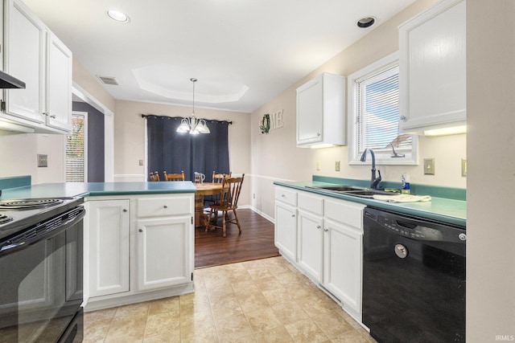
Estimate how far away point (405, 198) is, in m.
1.560
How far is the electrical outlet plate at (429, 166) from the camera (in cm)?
177.1
